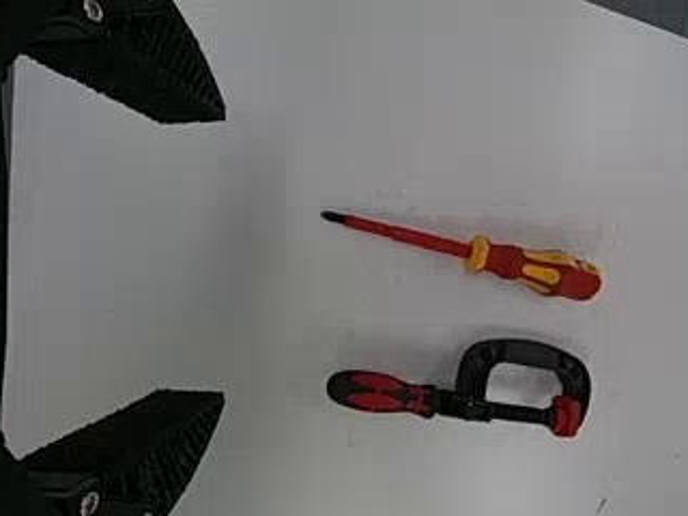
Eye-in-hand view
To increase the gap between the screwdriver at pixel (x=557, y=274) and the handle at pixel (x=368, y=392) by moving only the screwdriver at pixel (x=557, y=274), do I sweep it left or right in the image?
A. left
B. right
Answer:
B
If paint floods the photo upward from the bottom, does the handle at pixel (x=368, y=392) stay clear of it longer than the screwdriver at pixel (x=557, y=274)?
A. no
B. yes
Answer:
A
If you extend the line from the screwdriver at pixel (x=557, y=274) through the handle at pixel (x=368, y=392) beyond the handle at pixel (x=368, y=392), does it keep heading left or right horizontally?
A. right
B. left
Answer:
B
